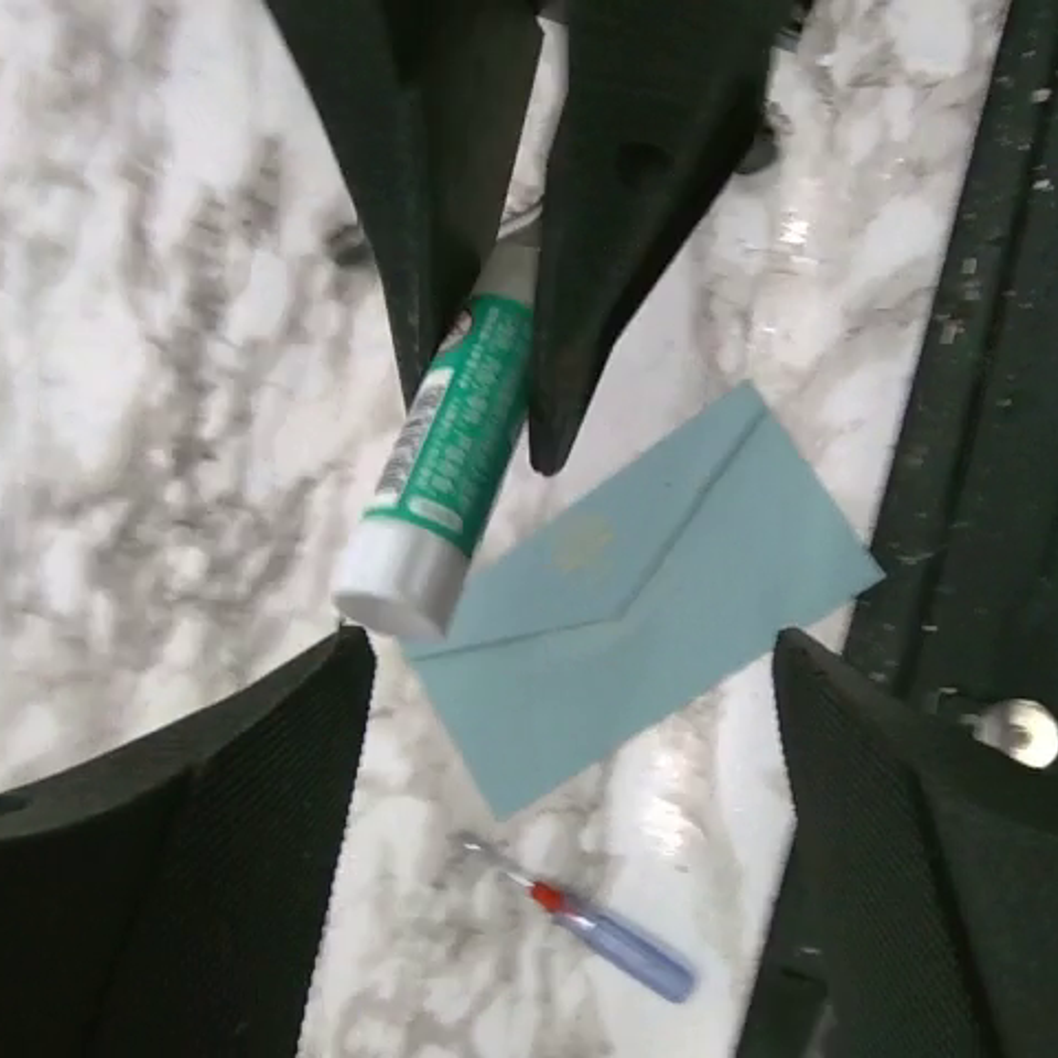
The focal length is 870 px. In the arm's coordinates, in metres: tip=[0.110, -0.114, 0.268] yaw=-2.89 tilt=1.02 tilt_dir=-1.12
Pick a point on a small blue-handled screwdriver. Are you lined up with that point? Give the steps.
Small blue-handled screwdriver: pixel (620, 942)
Going straight down, the gripper lands at: (772, 644)
Gap right in the image: about -0.072 m
Gap up in the image: about -0.135 m
Image right, in the arm's axes = (cos(yaw), sin(yaw)) = (cos(-2.89), sin(-2.89)) = (-0.969, -0.249)
Image up, in the arm's axes = (-sin(yaw), cos(yaw)) = (0.249, -0.969)
Move = gap right * image right + gap up * image up = -0.072 * (-0.969, -0.249) + (-0.135) * (0.249, -0.969) = (0.036, 0.149) m
Goal = tip + move = (0.110, -0.114) + (0.036, 0.149) = (0.146, 0.035) m
Distance to move = sqrt(0.036^2 + 0.149^2) = 0.153 m
Lined up (within 0.02 m)? 0.153 >= 0.02, so no
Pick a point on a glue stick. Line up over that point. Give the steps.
Glue stick: pixel (400, 574)
Going straight down, the gripper lands at: (772, 644)
Gap right in the image: about -0.017 m
Gap up in the image: about 0.012 m
Image right, in the arm's axes = (cos(yaw), sin(yaw)) = (cos(-2.89), sin(-2.89)) = (-0.969, -0.249)
Image up, in the arm's axes = (-sin(yaw), cos(yaw)) = (0.249, -0.969)
Move = gap right * image right + gap up * image up = -0.017 * (-0.969, -0.249) + 0.012 * (0.249, -0.969) = (0.019, -0.007) m
Goal = tip + move = (0.110, -0.114) + (0.019, -0.007) = (0.129, -0.121) m
Distance to move = sqrt(0.019^2 + (-0.007)^2) = 0.02025 m
Lined up before the move (within 0.02 m)? 0.02025 >= 0.02, so no
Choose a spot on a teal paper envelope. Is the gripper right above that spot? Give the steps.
Teal paper envelope: pixel (664, 583)
Going straight down, the gripper lands at: (772, 644)
Gap right in the image: about -0.049 m
Gap up in the image: about 0.029 m
Image right, in the arm's axes = (cos(yaw), sin(yaw)) = (cos(-2.89), sin(-2.89)) = (-0.969, -0.249)
Image up, in the arm's axes = (-sin(yaw), cos(yaw)) = (0.249, -0.969)
Move = gap right * image right + gap up * image up = -0.049 * (-0.969, -0.249) + 0.029 * (0.249, -0.969) = (0.055, -0.016) m
Goal = tip + move = (0.110, -0.114) + (0.055, -0.016) = (0.165, -0.130) m
Distance to move = sqrt(0.055^2 + (-0.016)^2) = 0.057 m
Lined up (within 0.02 m)? 0.057 >= 0.02, so no
